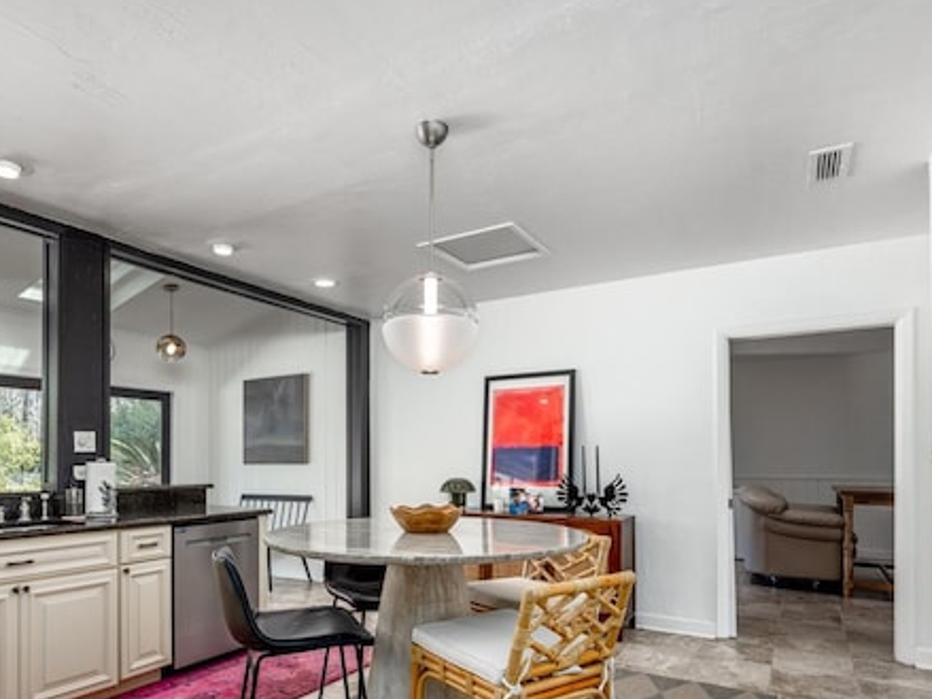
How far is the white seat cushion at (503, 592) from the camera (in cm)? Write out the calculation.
Edge pixels: (467, 584), (538, 583)
Physical size ≈ 28.1 cm
Size in pixels = √((538 - 467)² + (584 - 583)²) = 71 px
Focal length ≈ 650 px
Depth = focal length × physical size / size in pixels = 650 × 28.1 / 71 = 257.3 cm
